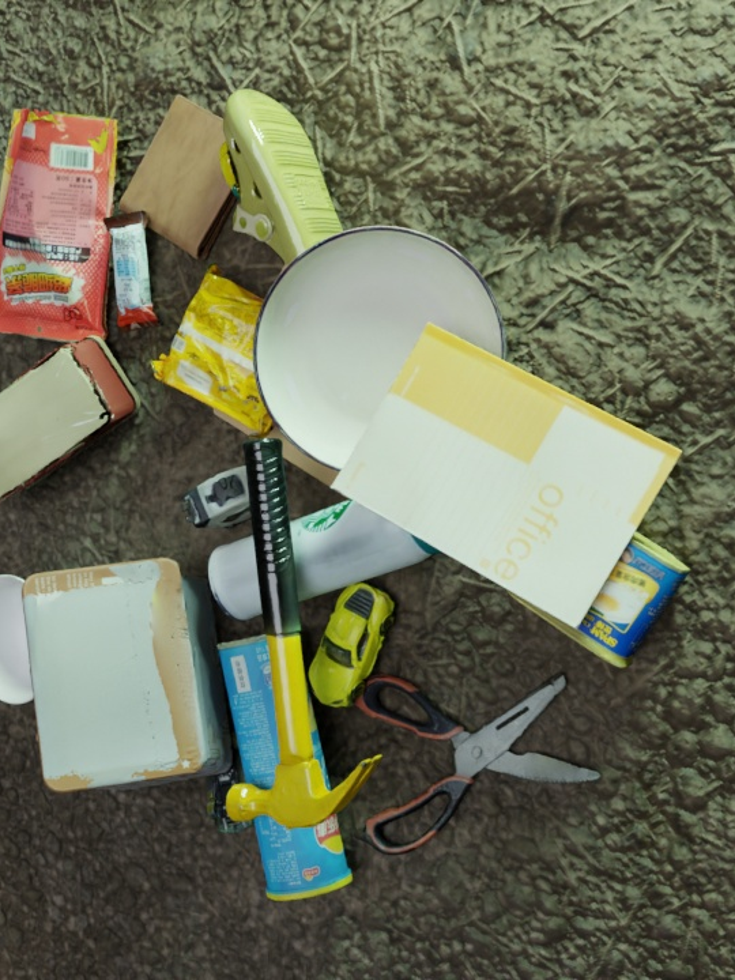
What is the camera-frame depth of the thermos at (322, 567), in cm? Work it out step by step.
Edge pixels: (213, 598), (411, 533)
True span across the view ≈ 16.5 cm
Span in the image = √((411 - 213)² + (598 - 533)²) = 208 px
Focal length ≈ 1250 px
Depth = focal length × true span / span in the image = 1250 × 16.5 / 208 = 99.2 cm
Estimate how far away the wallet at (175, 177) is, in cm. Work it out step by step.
Edge pixels: (220, 116), (157, 234)
True span across the view ≈ 11.8 cm
Span in the image = √((220 - 157)² + (234 - 116)²) = 134 px
Depth = focal length × true span / span in the image = 1250 × 11.8 / 134 = 110.1 cm
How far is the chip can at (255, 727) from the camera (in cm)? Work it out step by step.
Edge pixels: (236, 640), (298, 899)
True span across the view ≈ 21.9 cm
Span in the image = √((298 - 236)² + (899 - 640)²) = 266 px
Depth = focal length × true span / span in the image = 1250 × 21.9 / 266 = 102.9 cm
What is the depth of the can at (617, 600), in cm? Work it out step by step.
Edge pixels: (516, 598), (621, 667)
True span across the view ≈ 9.1 cm
Span in the image = √((621 - 516)² + (667 - 598)²) = 126 px
Depth = focal length × true span / span in the image = 1250 × 9.1 / 126 = 90.3 cm
